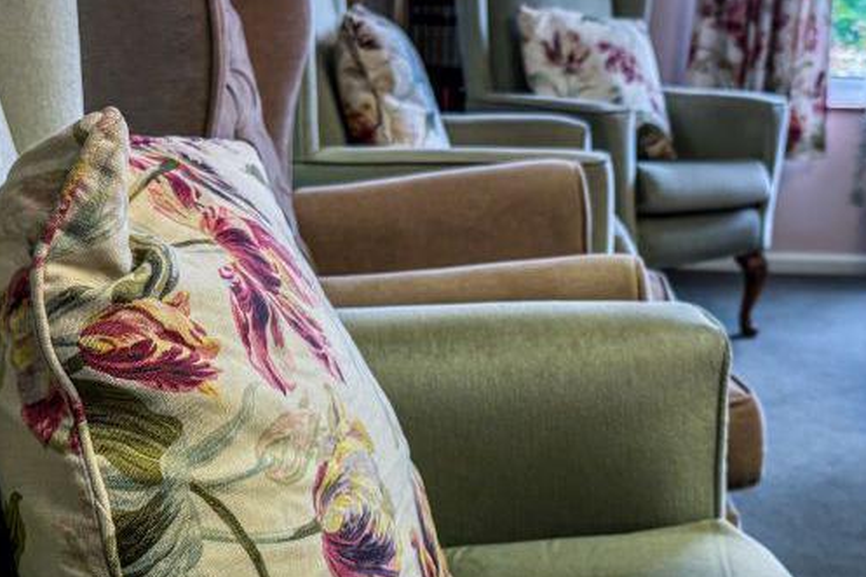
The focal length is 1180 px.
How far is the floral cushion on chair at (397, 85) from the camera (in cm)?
230.3
